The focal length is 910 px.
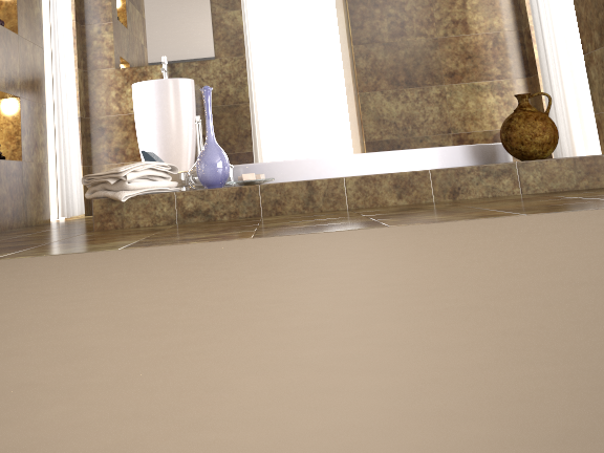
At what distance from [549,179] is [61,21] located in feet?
11.7

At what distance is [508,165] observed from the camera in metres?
3.69

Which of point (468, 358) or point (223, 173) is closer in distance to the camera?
point (468, 358)

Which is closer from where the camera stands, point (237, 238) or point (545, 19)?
point (237, 238)

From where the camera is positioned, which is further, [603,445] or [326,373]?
[326,373]

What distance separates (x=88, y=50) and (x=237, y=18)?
1177 millimetres

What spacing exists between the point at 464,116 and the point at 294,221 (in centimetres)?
412

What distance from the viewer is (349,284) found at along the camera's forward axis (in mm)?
1210

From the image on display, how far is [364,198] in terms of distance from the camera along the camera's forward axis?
145 inches

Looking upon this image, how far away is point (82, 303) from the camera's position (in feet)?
4.05

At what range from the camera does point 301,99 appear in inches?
268

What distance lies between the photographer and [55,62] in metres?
5.74

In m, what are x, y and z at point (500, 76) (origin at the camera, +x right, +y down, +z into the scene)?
(1.48, -1.10, 6.88)

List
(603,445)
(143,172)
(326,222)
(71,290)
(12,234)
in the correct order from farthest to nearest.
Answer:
1. (12,234)
2. (143,172)
3. (326,222)
4. (71,290)
5. (603,445)

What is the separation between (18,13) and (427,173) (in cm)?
268

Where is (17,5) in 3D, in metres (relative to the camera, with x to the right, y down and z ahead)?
(-1.63, -1.21, 5.01)

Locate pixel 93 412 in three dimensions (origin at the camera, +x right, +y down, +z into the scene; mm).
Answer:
(-133, 114, 625)

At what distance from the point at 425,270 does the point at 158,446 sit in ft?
2.66

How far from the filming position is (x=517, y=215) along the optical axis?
2357 millimetres

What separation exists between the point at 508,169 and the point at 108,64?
3961 mm

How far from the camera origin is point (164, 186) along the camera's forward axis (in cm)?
374

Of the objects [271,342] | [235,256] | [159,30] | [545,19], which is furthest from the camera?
[159,30]

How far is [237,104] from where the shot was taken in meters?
6.85
